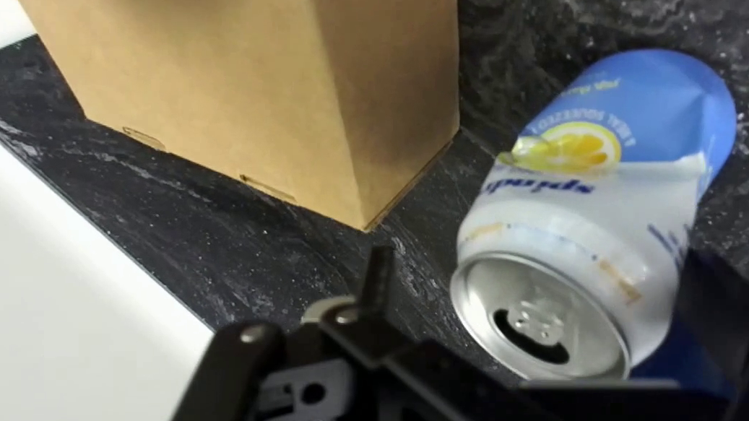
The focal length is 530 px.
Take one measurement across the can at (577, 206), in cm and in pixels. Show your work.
Real size ≈ 6.2 cm
Edge pixels: (488, 175), (686, 244)
Size in the image = √((686 − 488)² + (244 − 175)²) = 210 px
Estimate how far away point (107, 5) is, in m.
0.233
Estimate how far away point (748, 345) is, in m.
0.127
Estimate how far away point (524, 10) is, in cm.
22.0
